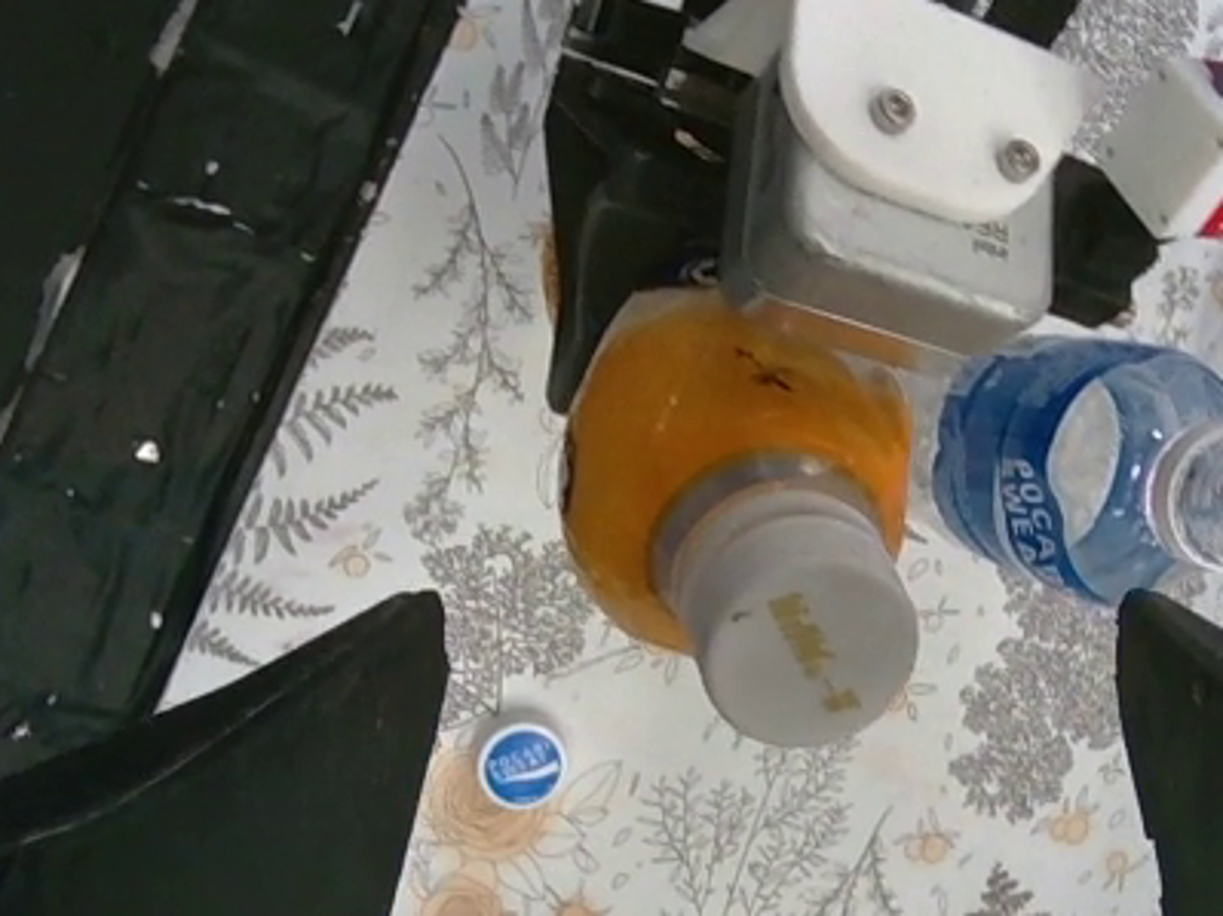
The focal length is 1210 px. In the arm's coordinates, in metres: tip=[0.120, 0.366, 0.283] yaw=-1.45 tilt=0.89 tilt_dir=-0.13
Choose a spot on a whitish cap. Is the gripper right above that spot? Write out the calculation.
Whitish cap: pixel (795, 632)
Where the gripper would land: (766, 615)
Offset right in the picture ~ 0.004 m
Offset up in the picture ~ -0.002 m
Picture right, in the arm's axes = (cos(yaw), sin(yaw)) = (cos(-1.45), sin(-1.45)) = (0.121, -0.993)
Picture up, in the arm's axes = (-sin(yaw), cos(yaw)) = (0.993, 0.121)
Move = offset right * picture right + offset up * picture up = 0.004 * (0.121, -0.993) + (-0.002) * (0.993, 0.121) = (-0.002, -0.004) m
Target = tip + move = (0.120, 0.366) + (-0.002, -0.004) = (0.118, 0.362) m
Distance to move = sqrt((-0.002)**2 + (-0.004)**2) = 0.004 m
Lined up (within 0.02 m)? 0.004 < 0.02, so yes
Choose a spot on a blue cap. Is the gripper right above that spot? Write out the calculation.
Blue cap: pixel (519, 764)
Where the gripper would land: (766, 615)
Offset right in the picture ~ -0.012 m
Offset up in the picture ~ -0.082 m
Picture right, in the arm's axes = (cos(yaw), sin(yaw)) = (cos(-1.45), sin(-1.45)) = (0.121, -0.993)
Picture up, in the arm's axes = (-sin(yaw), cos(yaw)) = (0.993, 0.121)
Move = offset right * picture right + offset up * picture up = -0.012 * (0.121, -0.993) + (-0.082) * (0.993, 0.121) = (-0.083, 0.002) m
Target = tip + move = (0.120, 0.366) + (-0.083, 0.002) = (0.037, 0.368) m
Distance to move = sqrt((-0.083)**2 + 0.002**2) = 0.083 m
Lined up (within 0.02 m)? 0.083 >= 0.02, so no
